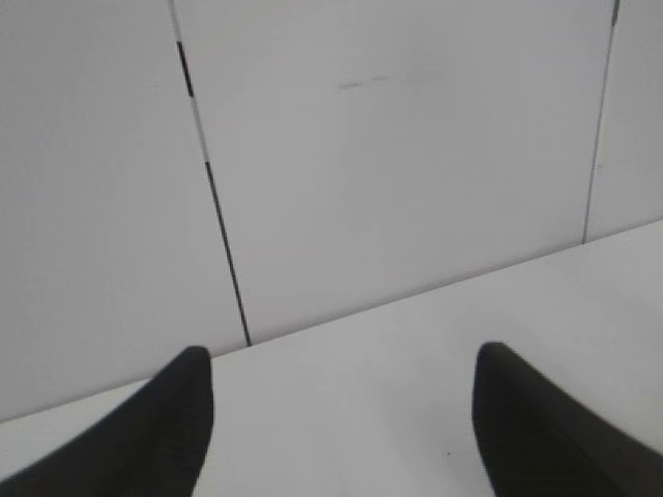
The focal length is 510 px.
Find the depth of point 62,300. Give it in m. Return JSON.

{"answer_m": 0.425}

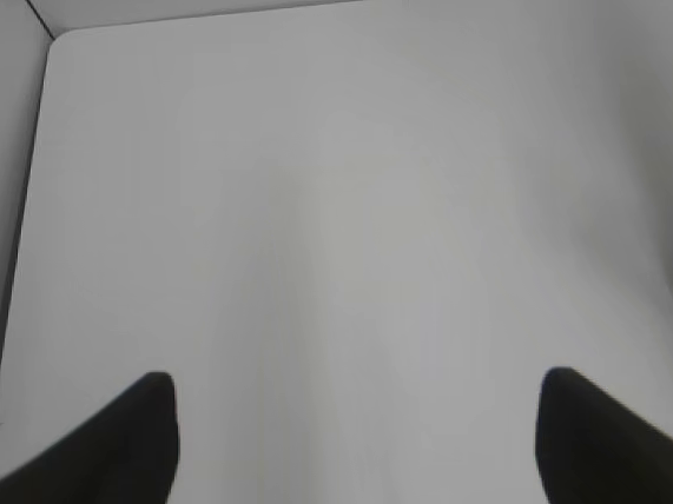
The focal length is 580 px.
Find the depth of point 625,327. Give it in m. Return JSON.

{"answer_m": 0.476}

